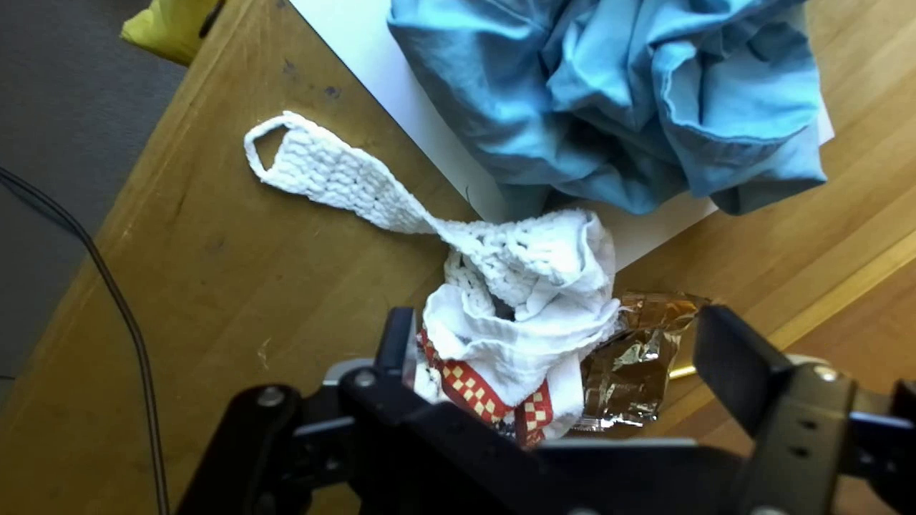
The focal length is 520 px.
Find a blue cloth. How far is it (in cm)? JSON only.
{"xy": [607, 101], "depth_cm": 22.9}
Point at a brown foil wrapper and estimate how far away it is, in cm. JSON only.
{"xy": [630, 373], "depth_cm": 44.2}
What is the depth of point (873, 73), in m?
0.330
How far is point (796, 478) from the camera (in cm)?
7.7
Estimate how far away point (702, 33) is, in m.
0.204
